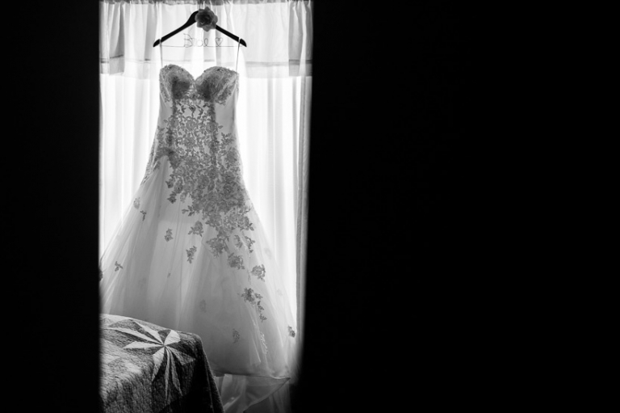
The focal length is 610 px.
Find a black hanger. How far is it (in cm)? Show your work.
Position in the image: (192, 22)
Edge pixels: (157, 39), (245, 40)
Apparent size = sqrt((245 - 157)^2 + (40 - 39)^2) = 88 px
Physical size ≈ 41.0 cm
Depth = focal length * physical size / apparent size = 610 * 41.0 / 88 = 284.2 cm
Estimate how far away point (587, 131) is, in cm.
137.9
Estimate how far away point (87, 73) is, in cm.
126.0
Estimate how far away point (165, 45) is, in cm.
324.9
